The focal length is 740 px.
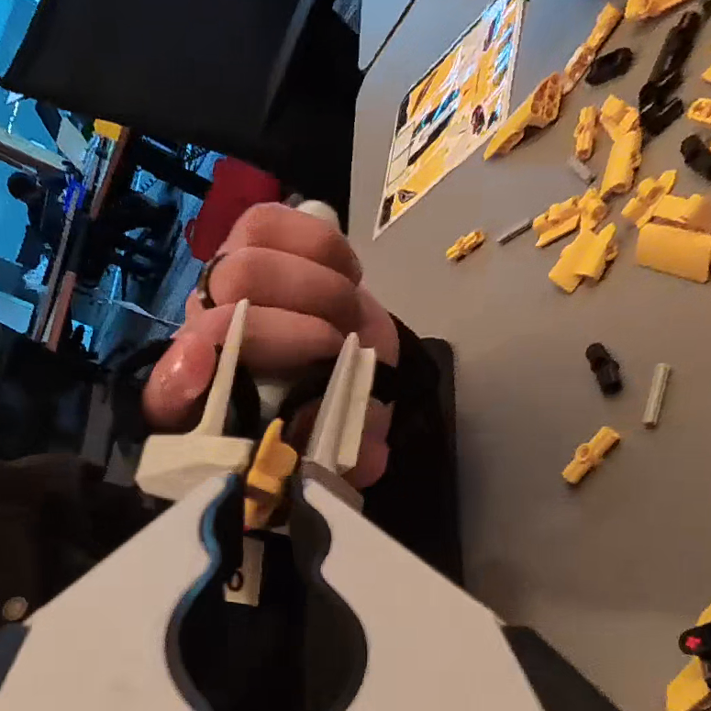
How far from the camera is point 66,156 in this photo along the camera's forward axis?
5030mm

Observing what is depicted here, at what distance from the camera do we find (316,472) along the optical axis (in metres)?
0.170

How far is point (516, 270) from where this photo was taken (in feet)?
1.363

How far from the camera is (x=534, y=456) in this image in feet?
1.111

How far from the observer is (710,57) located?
361 millimetres

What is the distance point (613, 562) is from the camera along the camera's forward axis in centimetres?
27.5

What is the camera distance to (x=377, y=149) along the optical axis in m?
0.657

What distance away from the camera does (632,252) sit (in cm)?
34.6
